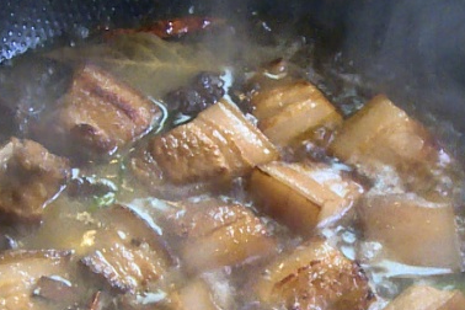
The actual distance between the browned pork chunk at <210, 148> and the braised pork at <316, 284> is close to 7.5 centimeters.
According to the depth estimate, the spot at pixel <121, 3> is 60.4 centimeters from the camera.
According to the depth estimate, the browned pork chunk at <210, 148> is 53.6 centimeters from the camera.
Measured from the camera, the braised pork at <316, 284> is 49.6 centimeters away.
